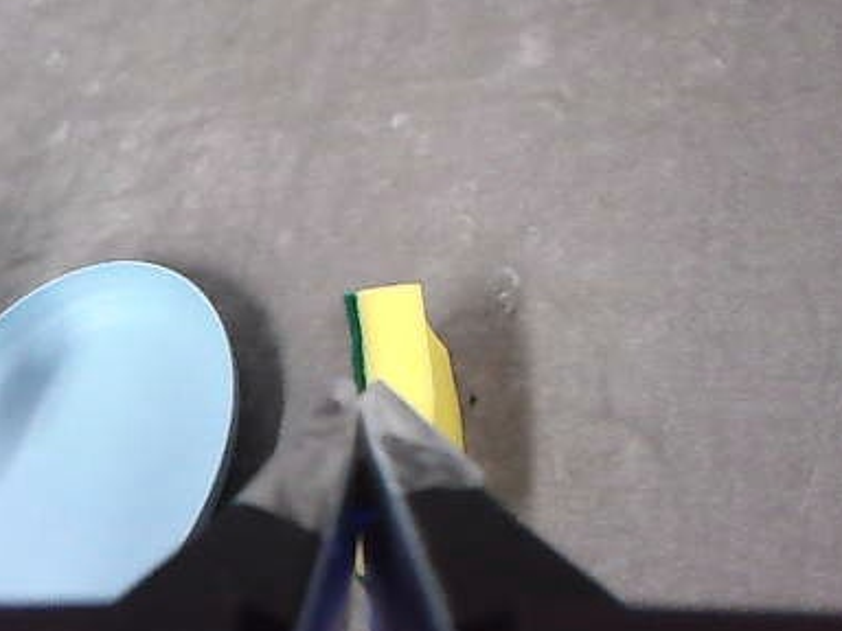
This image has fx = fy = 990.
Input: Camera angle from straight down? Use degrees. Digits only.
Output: 36
